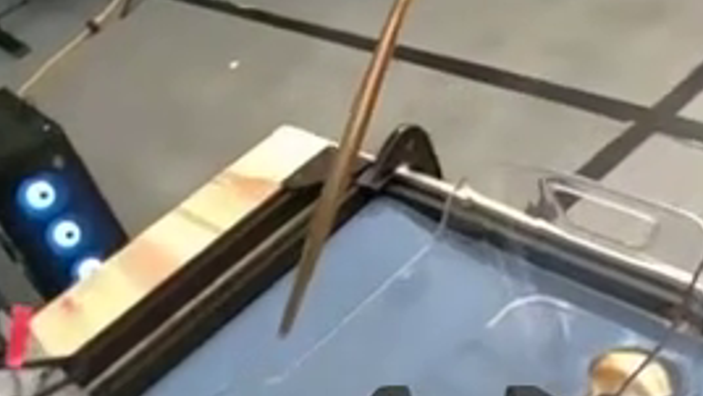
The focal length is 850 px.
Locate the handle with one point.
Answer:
[358,127]

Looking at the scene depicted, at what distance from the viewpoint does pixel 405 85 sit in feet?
8.58

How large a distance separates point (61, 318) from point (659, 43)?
6.520 feet

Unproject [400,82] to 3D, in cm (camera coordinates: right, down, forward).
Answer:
(15.1, -34.5, 263.6)

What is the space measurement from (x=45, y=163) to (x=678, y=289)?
68.89 inches

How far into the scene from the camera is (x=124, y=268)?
76.6cm

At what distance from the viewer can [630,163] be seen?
1.96 meters

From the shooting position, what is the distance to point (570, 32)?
2517 millimetres

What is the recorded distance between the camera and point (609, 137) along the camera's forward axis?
2062mm

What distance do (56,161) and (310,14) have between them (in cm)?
147.8

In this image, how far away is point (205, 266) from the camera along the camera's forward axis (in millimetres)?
707

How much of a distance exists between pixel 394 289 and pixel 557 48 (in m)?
2.00

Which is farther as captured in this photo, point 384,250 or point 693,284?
point 384,250

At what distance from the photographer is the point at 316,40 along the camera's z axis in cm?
306.1

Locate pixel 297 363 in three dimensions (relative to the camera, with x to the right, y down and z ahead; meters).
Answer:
(-0.037, 0.117, 0.598)

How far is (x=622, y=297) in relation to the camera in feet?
1.78

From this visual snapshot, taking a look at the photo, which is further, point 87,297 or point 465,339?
point 87,297

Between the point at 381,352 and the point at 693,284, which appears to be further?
the point at 381,352
